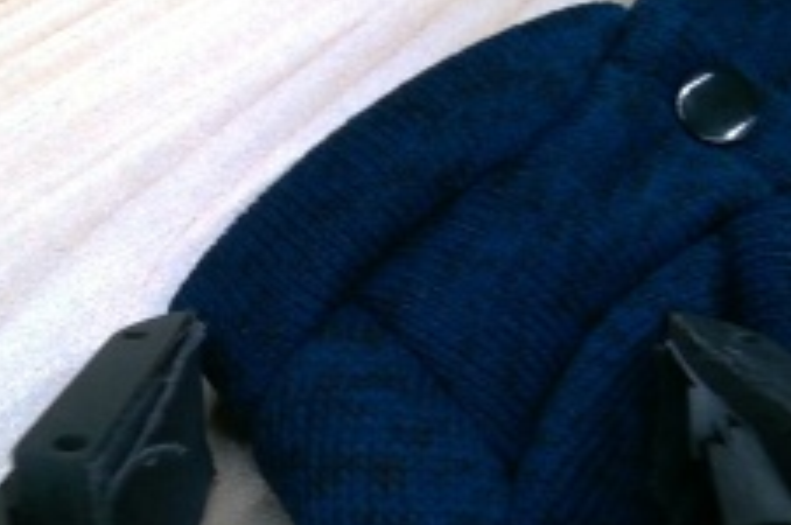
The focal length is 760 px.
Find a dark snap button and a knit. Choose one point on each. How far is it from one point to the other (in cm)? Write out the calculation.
Dark snap button: pixel (719, 103), depth ≈ 10.3 cm
Knit: pixel (446, 435), depth ≈ 8.3 cm
Offset in the image plane ≈ 5.8 cm
Depth offset = 10.3 − 8.3 = 2.0 cm
Distance = √(offset in the image plane² + depth offset²) = √(5.8² + 2.0²) = 6.1 cm
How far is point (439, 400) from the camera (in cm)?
8.5
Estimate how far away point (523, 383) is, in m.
0.087
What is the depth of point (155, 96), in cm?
12.8
